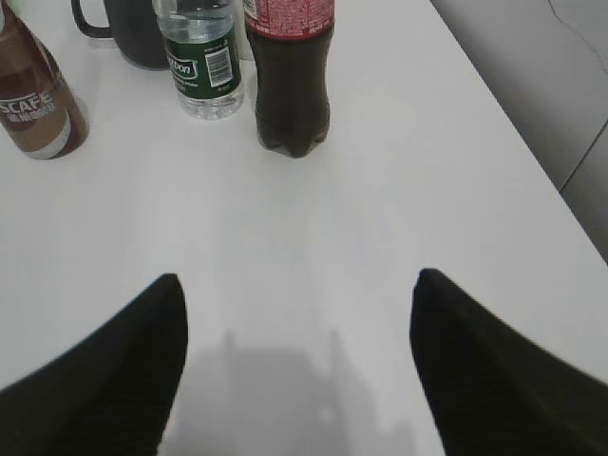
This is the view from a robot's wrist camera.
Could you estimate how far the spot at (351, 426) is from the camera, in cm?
27.9 centimeters
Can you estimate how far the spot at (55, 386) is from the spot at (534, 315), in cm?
31.9 centimeters
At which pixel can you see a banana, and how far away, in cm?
Can't see any banana
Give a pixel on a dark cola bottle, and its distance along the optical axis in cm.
(290, 71), 33.7 centimeters
